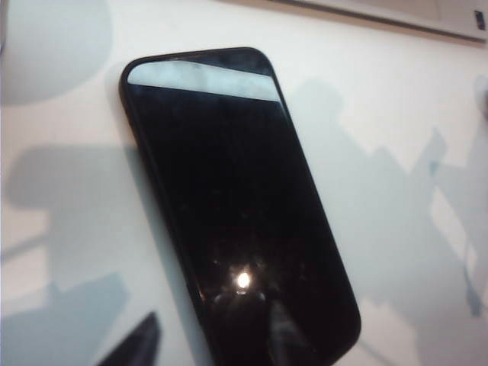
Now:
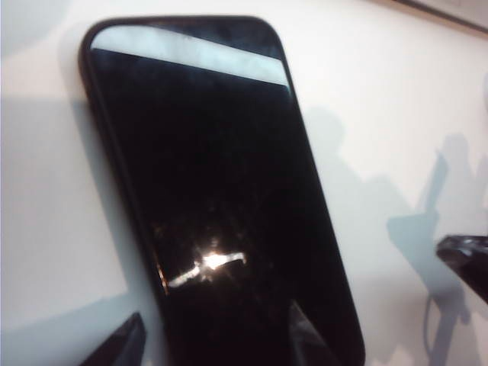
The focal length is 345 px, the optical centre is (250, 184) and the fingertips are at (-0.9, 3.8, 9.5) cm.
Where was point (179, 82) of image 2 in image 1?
[193, 106]
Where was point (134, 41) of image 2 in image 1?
[158, 74]
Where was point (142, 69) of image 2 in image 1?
[165, 95]
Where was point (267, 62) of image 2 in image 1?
[261, 82]
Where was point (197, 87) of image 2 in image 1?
[207, 107]
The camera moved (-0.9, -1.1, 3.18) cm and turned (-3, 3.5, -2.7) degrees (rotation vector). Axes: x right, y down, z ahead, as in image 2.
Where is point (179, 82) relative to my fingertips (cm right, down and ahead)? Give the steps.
Same point in image 1: (193, 106)
Lens distortion: small
Corrected for the turn = (193, 106) rotated by (3, -3.5, 2.7) degrees = (174, 83)
Shift in x = 174 - 179 = -5 px, too small to triangulate
Depth ≈ 11.4 cm
Right of the camera = (x - centre x) × depth / focal length = (179 - 250) × 11.4 / 345 = -2.3 cm
Down from the camera = (y - centre y) × depth / focal length = (82 - 184) × 11.4 / 345 = -3.4 cm
From the fingertips = (right, down, depth) - fingertips = (-2.3, -3.4, 11.4) - (-0.9, 3.8, 9.5) = (-1.4, -7.2, 1.9) cm
Between the fingers? no
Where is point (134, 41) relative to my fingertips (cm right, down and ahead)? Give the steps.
Same point in image 1: (158, 74)
Lens distortion: small
Corrected for the turn = (158, 74) rotated by (3, -3.5, 2.7) degrees = (139, 47)
Shift in y = 47 - 41 = 6 px, too small to triangulate
Depth ≈ 10.7 cm
Right of the camera = (x - centre x) × depth / focal length = (134 - 250) × 10.7 / 345 = -3.6 cm
Down from the camera = (y - centre y) × depth / focal length = (41 - 184) × 10.7 / 345 = -4.4 cm
From the fingertips = (right, down, depth) - fingertips = (-3.6, -4.4, 10.7) - (-0.9, 3.8, 9.5) = (-2.7, -8.2, 1.2) cm
Between the fingers? no
